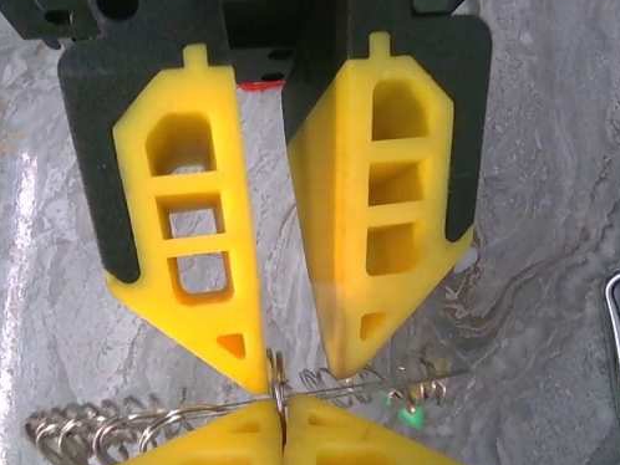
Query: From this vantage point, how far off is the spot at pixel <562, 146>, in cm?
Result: Approximately 35.0 centimetres.
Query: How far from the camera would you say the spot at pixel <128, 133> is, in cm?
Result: Approximately 7.3 centimetres.
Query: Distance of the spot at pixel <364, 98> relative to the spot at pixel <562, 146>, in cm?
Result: Approximately 31.8 centimetres.
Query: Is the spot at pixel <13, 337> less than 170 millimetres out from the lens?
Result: No.
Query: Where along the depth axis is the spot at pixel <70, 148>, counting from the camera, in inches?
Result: Approximately 10.7 inches.
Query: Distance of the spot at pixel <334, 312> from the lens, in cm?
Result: Approximately 9.6 centimetres.
